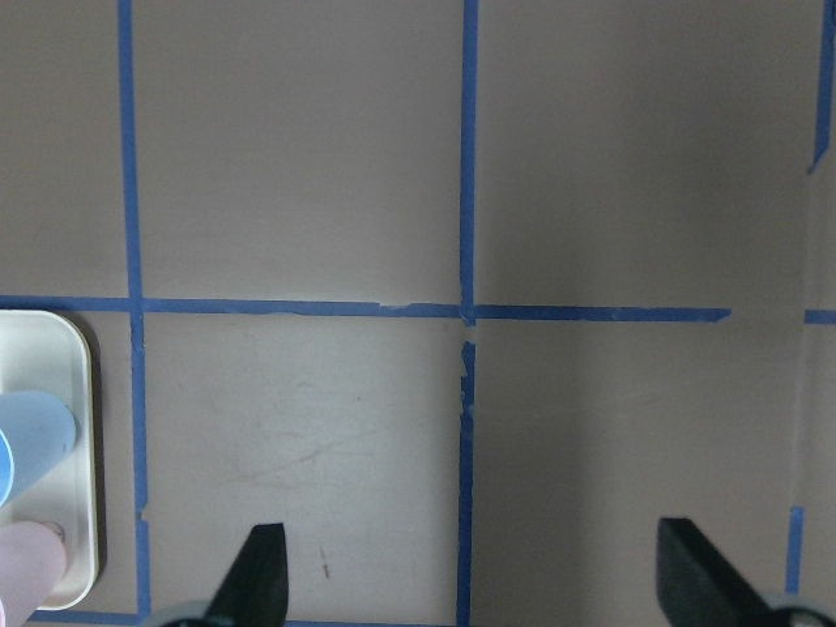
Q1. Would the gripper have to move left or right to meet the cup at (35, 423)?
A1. left

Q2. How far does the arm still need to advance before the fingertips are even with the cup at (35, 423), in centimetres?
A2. 23.5

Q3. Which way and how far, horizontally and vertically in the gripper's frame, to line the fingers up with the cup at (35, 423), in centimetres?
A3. left: 27.0, down: 4.1

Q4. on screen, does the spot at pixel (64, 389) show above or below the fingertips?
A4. above

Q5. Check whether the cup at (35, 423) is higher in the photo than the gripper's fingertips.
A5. yes

